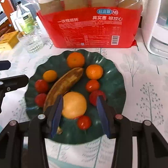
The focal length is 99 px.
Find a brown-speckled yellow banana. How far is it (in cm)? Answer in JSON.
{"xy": [63, 83], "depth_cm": 20.7}
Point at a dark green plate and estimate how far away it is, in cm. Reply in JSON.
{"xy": [113, 76], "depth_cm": 22.4}
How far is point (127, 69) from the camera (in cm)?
25.1
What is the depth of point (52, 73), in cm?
24.4
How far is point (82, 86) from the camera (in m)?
0.236
